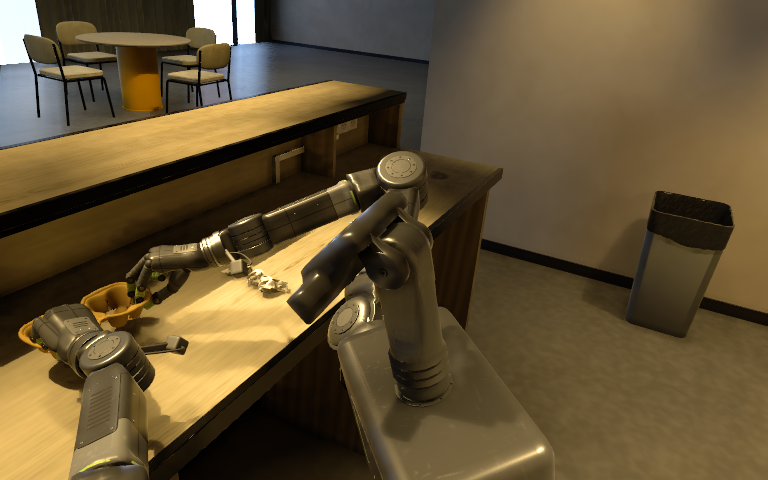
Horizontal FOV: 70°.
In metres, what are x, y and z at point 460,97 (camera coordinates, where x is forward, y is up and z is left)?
(3.238, 0.837, -0.449)

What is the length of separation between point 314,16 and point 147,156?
1210.8cm

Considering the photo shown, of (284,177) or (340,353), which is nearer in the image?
(340,353)

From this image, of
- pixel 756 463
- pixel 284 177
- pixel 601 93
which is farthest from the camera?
pixel 601 93

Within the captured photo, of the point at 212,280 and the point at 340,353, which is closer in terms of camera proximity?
the point at 340,353

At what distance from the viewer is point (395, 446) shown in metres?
0.576

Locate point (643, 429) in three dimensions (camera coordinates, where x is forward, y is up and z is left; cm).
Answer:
(213.8, -73.5, -100.6)

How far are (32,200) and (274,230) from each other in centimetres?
42.6

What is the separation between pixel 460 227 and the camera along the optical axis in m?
2.261

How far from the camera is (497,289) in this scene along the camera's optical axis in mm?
3057

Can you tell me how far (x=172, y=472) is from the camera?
783 millimetres

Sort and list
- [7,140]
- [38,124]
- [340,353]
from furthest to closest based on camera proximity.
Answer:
[38,124] > [7,140] > [340,353]

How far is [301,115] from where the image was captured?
1.709 meters

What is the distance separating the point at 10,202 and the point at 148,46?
5286 mm

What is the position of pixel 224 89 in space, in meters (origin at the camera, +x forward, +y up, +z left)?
(7.587, 2.071, 2.195)

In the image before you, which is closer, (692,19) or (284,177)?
(284,177)

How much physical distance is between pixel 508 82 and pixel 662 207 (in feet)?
3.467

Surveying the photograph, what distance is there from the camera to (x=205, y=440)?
2.739ft

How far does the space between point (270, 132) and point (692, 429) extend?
6.394ft

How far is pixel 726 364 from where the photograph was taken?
2.567 m

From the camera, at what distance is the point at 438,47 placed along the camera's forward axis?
3194 millimetres

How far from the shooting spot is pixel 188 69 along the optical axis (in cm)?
654.4

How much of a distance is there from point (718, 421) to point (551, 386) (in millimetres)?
652
